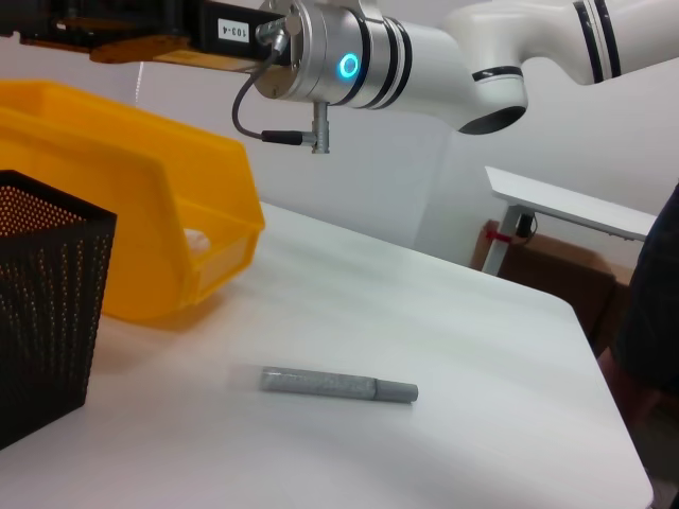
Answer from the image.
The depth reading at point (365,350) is five hundred millimetres.
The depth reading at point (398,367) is four hundred eighty-seven millimetres.
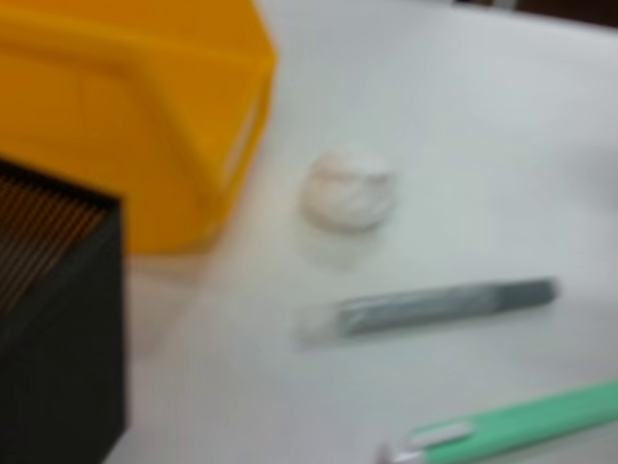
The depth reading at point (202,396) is three hundred fifteen millimetres.
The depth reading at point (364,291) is three hundred eighty millimetres.
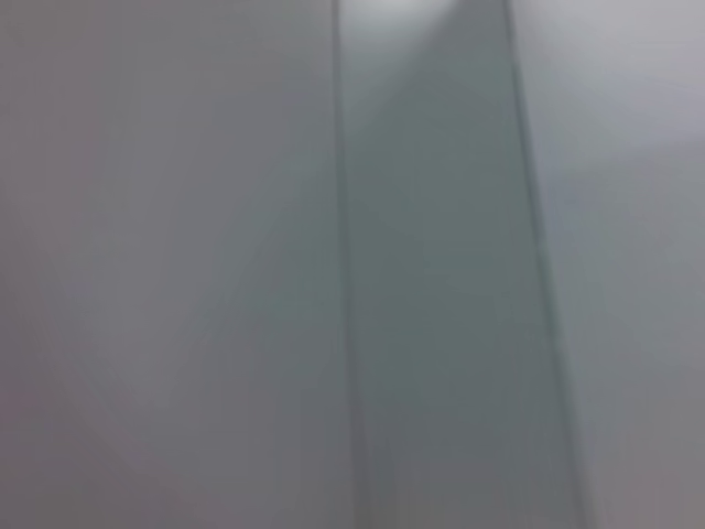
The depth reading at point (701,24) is five hundred eighty-seven millimetres.
